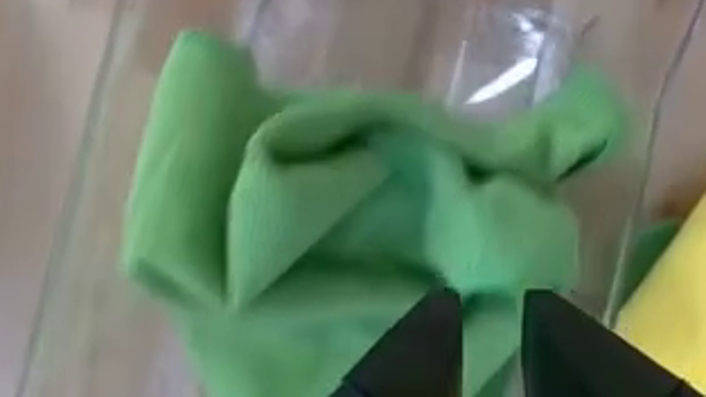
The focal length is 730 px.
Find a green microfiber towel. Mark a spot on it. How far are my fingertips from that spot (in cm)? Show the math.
Where the fingertips would meet: at (499, 328), depth ≈ 11.0 cm
Green microfiber towel: at (328, 201), depth ≈ 22.0 cm
Forward = object depth - fingertip depth = 22.0 - 11.0 = 11.0 cm
Right of the fingertips ≈ -4.1 cm
Down from the fingertips ≈ -1.9 cm
Straight-line distance = √(forward² + right² + down²) = √(11.0² + (-4.1)² + (-1.9)²) = 11.9 cm
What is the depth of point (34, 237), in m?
0.300
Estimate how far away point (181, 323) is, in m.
0.284
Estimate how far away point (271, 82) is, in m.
0.302
